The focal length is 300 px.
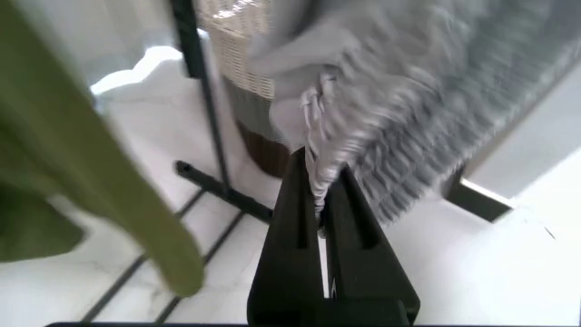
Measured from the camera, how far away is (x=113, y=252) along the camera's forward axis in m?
0.765

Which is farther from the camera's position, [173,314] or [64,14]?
[64,14]

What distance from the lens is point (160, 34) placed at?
1194 millimetres

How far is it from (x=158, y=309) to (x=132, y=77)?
2.906 feet

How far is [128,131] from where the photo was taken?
100.2cm

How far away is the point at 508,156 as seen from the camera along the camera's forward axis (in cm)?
71.8

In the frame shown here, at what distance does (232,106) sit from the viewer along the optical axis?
0.797 meters

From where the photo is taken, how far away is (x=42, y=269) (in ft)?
2.414

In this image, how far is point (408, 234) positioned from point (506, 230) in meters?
0.287

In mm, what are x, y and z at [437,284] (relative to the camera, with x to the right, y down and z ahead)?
(379, 305, 749)

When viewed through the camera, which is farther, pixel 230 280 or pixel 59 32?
pixel 59 32

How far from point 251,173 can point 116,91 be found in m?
0.635

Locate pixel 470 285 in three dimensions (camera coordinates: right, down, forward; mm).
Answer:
(466, 307, 749)

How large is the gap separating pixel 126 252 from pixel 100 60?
70.0 cm

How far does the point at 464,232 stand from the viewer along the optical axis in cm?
83.6

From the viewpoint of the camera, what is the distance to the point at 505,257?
31.27 inches

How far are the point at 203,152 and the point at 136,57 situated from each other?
531 millimetres

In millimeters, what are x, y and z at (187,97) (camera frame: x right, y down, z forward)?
(-377, -253, 1106)

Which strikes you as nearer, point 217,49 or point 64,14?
point 217,49

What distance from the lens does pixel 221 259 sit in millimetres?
771

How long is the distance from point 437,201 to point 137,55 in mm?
1202
